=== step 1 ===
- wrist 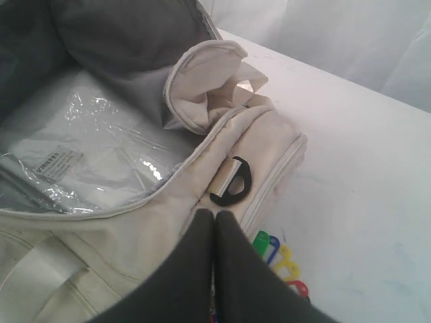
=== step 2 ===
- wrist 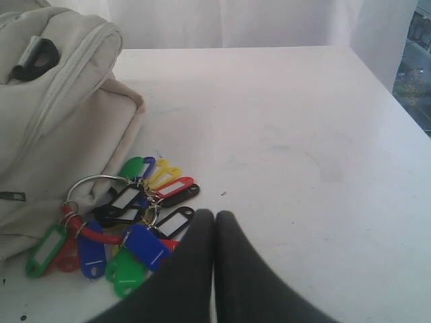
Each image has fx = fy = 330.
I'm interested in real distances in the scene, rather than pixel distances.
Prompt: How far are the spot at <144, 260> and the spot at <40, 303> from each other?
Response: 3.4 inches

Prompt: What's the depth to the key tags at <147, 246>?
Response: 11.1 inches

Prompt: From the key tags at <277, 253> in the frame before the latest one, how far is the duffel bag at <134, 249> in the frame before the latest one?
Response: 8.7 inches

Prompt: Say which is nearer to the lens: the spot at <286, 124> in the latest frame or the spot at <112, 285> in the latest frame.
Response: The spot at <112, 285> in the latest frame

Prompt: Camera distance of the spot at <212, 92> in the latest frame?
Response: 21.3 inches

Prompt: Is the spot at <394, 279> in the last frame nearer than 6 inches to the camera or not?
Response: No

